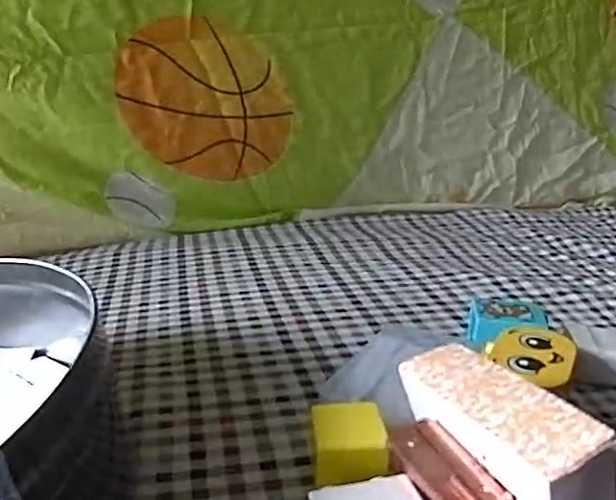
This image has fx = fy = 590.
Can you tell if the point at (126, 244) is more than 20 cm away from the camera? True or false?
True
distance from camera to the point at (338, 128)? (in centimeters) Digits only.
55.5
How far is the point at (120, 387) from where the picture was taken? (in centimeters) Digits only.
28.0
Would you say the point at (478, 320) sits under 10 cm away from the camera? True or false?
False
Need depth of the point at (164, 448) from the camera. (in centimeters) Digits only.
22.9
